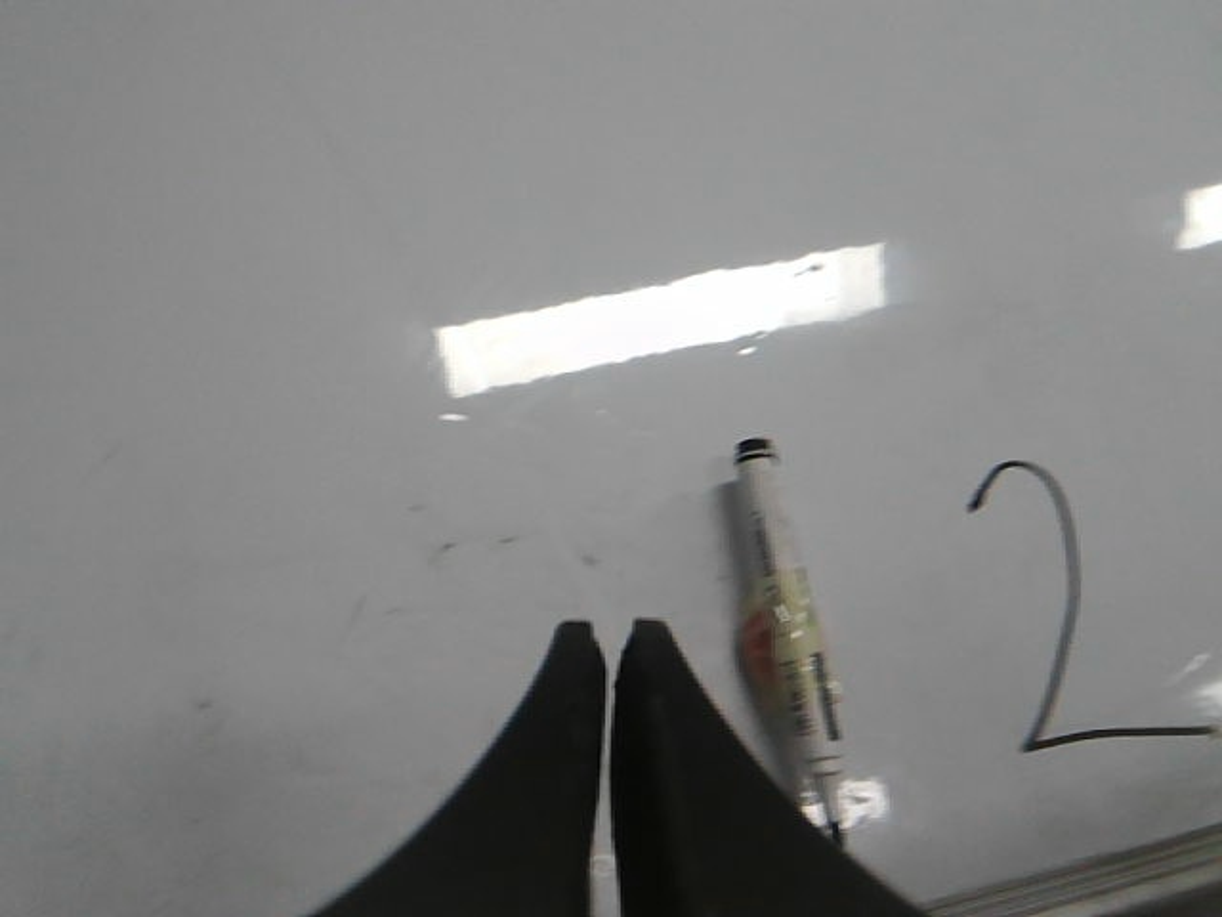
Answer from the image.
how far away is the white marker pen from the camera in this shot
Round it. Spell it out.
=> twelve inches
